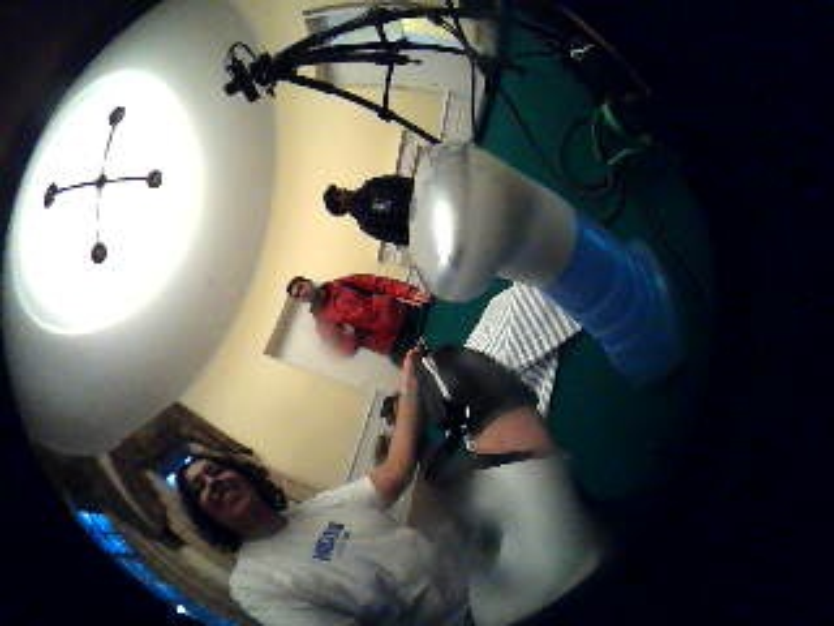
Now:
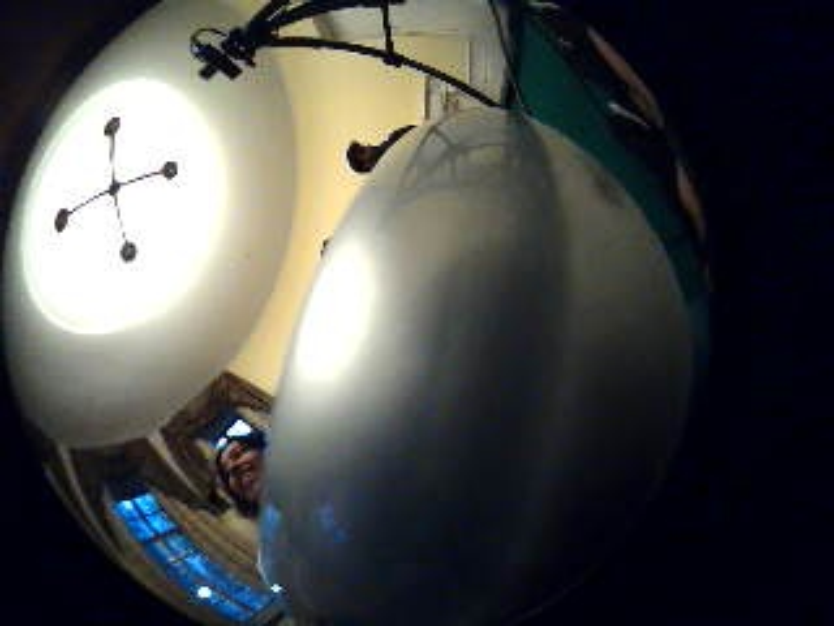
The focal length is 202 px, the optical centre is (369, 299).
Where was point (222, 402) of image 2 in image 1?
[172, 437]
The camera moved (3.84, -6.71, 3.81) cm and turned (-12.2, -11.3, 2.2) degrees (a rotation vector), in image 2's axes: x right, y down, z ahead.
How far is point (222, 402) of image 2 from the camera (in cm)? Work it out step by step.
Same point in image 1: (172, 437)
Lens distortion: too large to triangulate
Depth ~ 220.5 cm
